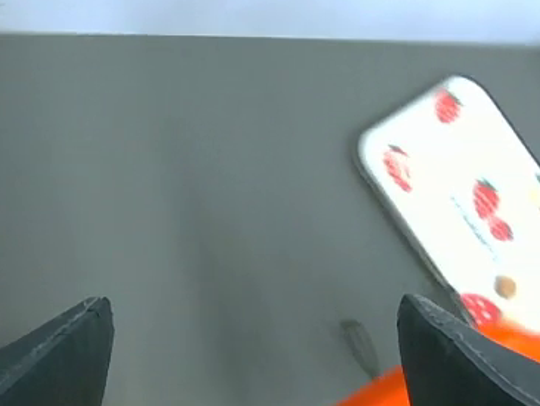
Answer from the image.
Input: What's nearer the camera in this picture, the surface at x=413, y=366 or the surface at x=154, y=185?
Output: the surface at x=413, y=366
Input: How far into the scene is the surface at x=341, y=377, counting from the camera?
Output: 59.1 centimetres
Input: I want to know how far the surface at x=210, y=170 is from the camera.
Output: 61.7 centimetres
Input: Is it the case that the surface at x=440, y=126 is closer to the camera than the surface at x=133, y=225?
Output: no
